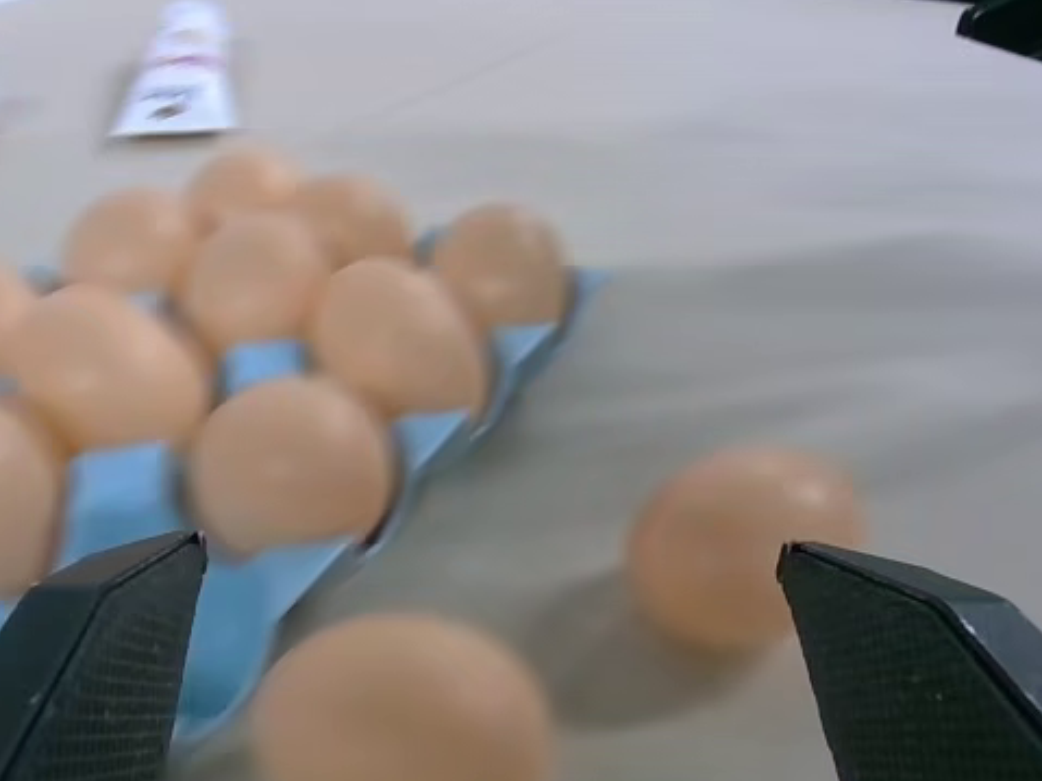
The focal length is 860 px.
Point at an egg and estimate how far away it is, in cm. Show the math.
Location: (292, 464)
Opposite edges: (188, 478), (390, 446)
Size in pixels = √((390 - 188)² + (478 - 446)²) = 205 px
True size ≈ 4.1 cm
Depth = focal length × true size / size in pixels = 860 × 4.1 / 205 = 17.2 cm
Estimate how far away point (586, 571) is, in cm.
19.2
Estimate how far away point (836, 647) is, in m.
0.091
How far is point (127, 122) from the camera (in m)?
0.431
